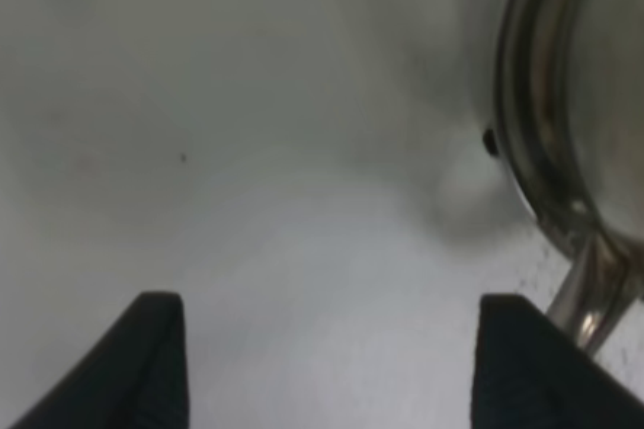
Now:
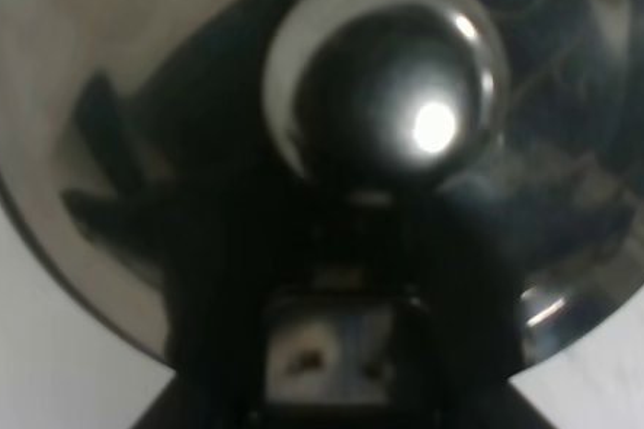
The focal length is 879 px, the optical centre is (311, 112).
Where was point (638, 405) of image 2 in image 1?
out of view
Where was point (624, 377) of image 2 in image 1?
out of view
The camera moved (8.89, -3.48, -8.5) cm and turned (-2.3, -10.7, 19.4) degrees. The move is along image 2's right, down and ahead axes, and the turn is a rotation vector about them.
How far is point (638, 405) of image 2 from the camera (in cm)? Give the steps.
Match in image 1: out of view, so can't triangulate
Depth ≈ 24.9 cm
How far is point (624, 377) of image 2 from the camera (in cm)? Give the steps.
Match in image 1: out of view, so can't triangulate
Depth ≈ 24.8 cm
